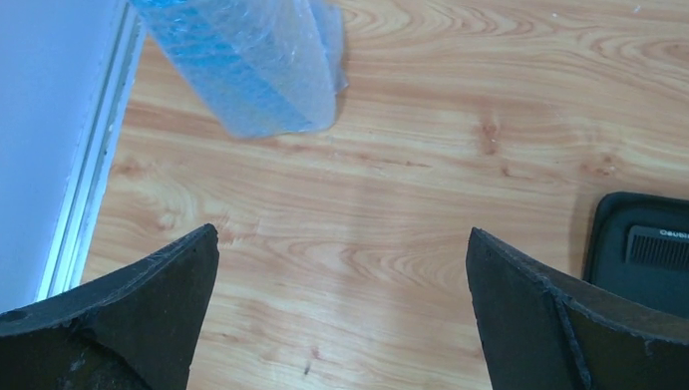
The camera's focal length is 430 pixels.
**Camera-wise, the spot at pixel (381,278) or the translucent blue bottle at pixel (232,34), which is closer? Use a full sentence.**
Looking at the spot at pixel (381,278) and the translucent blue bottle at pixel (232,34), the camera sits closer to the translucent blue bottle at pixel (232,34).

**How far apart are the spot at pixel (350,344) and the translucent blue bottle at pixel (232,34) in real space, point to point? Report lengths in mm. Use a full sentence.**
The distance from the spot at pixel (350,344) to the translucent blue bottle at pixel (232,34) is 239 millimeters.

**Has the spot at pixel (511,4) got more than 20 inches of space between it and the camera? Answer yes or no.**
No

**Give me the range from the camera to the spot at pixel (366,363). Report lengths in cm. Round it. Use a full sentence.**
The spot at pixel (366,363) sits 33 centimeters from the camera.

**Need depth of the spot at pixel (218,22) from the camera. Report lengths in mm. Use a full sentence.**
The camera sees the spot at pixel (218,22) at a depth of 230 millimeters.

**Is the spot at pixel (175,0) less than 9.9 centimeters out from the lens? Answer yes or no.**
No

